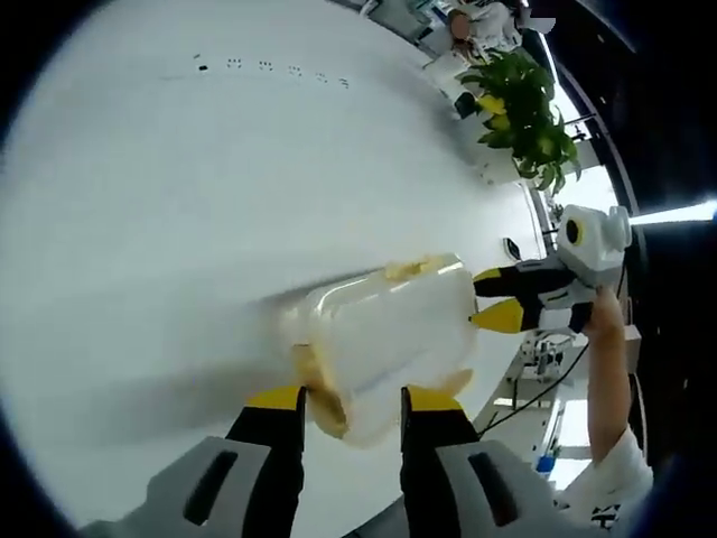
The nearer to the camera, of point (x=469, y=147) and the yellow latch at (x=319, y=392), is the yellow latch at (x=319, y=392).
